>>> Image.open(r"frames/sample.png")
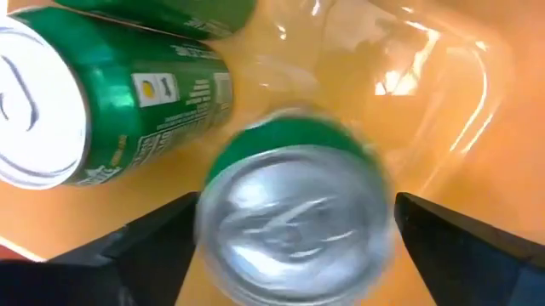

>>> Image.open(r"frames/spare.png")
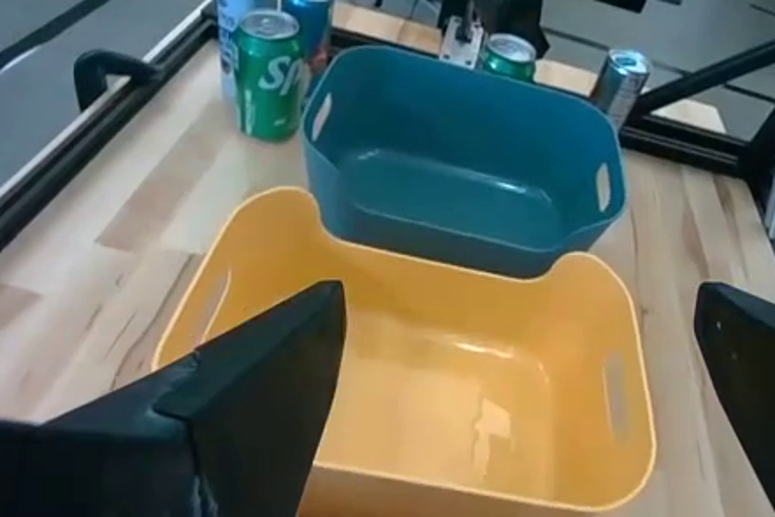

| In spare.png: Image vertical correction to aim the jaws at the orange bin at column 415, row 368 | Down |
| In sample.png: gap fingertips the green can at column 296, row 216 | 2.2 cm |
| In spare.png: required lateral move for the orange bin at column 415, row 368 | Left |
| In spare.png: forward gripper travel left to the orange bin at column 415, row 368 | 27.8 cm |
